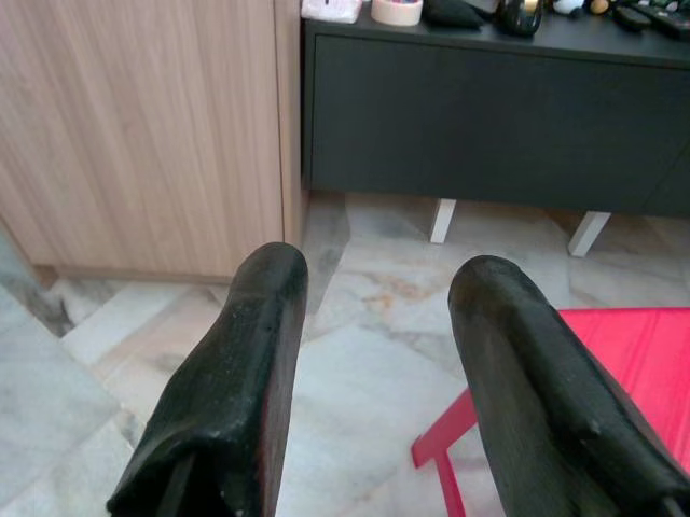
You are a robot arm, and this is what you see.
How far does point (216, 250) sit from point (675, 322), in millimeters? 774 millimeters.
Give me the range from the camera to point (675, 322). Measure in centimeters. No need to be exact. 49 centimeters.
